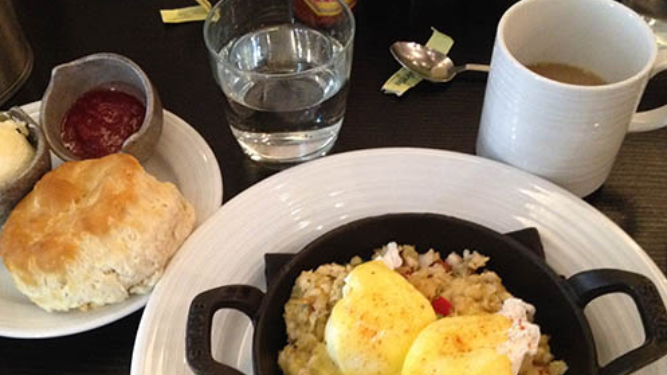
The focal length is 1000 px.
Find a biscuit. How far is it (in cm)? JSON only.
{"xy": [93, 233], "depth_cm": 46.6}
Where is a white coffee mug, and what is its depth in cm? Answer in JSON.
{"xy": [568, 109], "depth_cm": 46.5}
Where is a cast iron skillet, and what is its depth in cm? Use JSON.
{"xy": [517, 282], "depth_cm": 46.0}
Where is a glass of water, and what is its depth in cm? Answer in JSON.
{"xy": [282, 67], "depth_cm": 58.5}
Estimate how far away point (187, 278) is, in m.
0.468
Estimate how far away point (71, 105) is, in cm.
54.5
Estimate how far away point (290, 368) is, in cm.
43.6
